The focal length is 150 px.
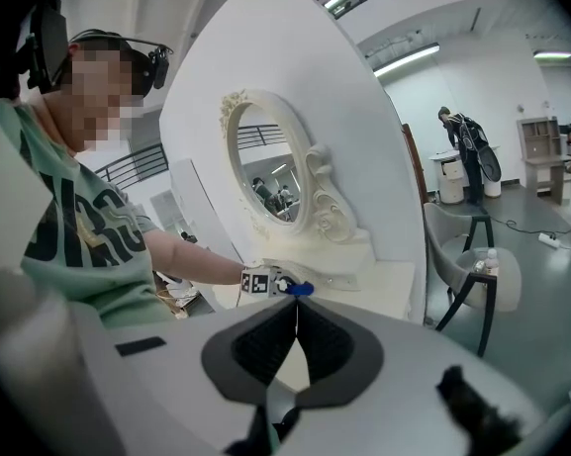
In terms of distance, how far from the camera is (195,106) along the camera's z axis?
90.3cm

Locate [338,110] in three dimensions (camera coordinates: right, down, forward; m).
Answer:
(0.145, -0.330, 0.334)

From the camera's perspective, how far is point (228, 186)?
42.57 inches

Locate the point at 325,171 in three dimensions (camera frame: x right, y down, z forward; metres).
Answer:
(0.120, -0.173, 0.429)

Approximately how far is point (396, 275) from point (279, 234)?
1.821 feet

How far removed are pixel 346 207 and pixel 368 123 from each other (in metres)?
0.25

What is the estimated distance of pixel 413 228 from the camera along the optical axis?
34.2cm

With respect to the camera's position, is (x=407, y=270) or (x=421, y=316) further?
(x=421, y=316)

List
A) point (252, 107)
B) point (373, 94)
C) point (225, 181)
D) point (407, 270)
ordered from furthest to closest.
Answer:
point (225, 181), point (252, 107), point (407, 270), point (373, 94)

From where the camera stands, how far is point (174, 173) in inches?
54.83

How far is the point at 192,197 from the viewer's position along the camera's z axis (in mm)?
1511

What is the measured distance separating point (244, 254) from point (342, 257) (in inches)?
51.54

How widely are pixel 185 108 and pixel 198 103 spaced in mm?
427

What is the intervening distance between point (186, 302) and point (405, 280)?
2163 millimetres

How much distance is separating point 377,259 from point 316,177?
35.9 centimetres

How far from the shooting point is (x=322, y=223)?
1.651ft

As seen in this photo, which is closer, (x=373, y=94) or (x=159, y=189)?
(x=373, y=94)

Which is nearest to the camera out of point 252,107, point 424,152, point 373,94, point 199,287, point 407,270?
point 373,94

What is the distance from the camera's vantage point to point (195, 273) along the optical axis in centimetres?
41.2

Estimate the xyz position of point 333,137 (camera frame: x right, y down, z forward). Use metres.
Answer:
(0.139, -0.270, 0.390)

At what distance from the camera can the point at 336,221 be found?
1.554 feet

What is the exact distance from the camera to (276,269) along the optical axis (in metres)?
0.47

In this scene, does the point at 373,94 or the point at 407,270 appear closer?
the point at 373,94
